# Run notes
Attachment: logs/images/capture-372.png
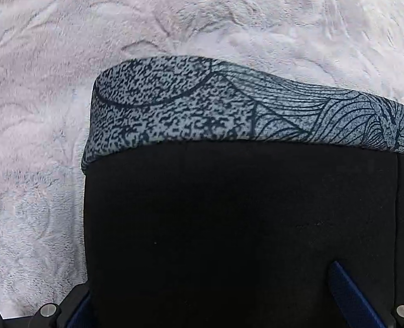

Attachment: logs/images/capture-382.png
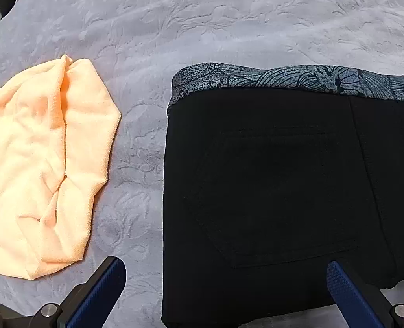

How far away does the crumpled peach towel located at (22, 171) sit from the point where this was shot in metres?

0.262

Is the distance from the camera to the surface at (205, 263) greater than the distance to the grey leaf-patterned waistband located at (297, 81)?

No

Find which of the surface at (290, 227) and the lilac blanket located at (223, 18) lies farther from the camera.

lilac blanket located at (223, 18)

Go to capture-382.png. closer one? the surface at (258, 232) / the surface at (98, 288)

surface at (98, 288)

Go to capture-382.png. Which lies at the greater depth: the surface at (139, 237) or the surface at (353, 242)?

surface at (139, 237)

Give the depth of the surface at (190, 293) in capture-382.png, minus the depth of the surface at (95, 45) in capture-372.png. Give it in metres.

0.038

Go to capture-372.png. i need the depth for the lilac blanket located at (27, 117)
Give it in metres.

0.102

